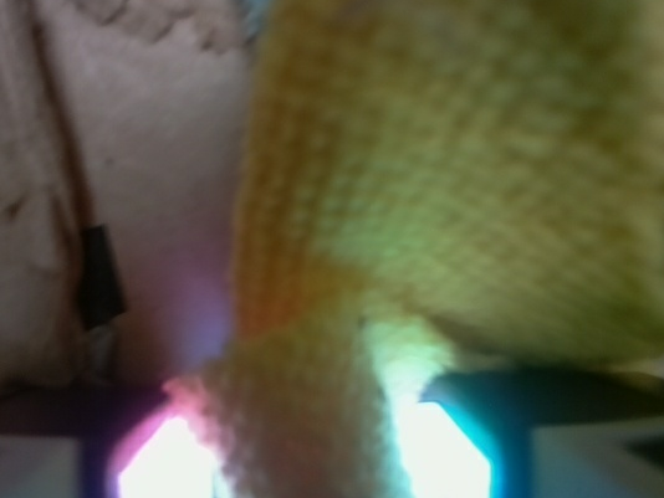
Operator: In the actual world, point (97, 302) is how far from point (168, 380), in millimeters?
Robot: 16
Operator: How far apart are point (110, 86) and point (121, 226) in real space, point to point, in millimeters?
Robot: 18
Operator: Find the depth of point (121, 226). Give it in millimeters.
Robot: 53
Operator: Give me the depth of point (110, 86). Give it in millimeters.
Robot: 49
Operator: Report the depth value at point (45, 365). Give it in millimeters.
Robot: 53
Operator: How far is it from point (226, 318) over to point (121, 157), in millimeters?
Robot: 27
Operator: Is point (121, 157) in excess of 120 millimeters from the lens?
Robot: No
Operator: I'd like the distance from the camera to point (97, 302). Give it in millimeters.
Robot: 55
